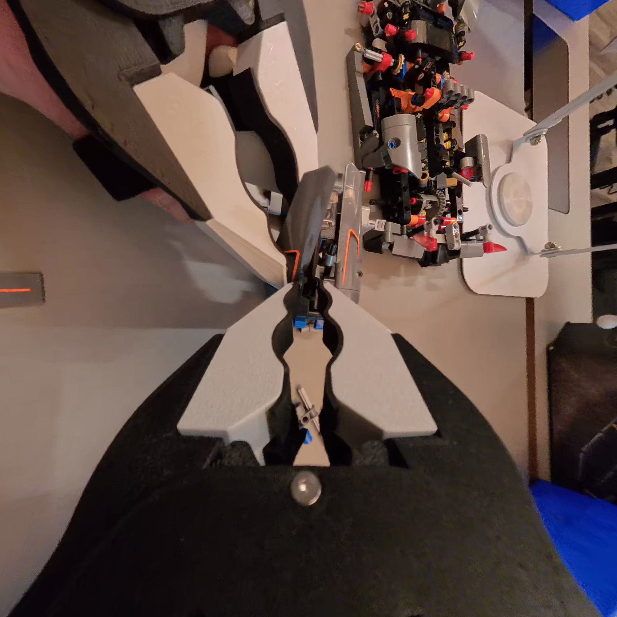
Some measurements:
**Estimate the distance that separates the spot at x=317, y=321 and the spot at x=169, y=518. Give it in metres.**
0.142 metres

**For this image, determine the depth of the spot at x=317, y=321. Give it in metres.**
0.181 metres

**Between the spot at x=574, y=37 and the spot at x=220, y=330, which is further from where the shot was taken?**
the spot at x=574, y=37

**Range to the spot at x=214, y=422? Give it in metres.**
0.065 metres

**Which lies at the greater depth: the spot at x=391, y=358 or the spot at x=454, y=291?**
the spot at x=454, y=291

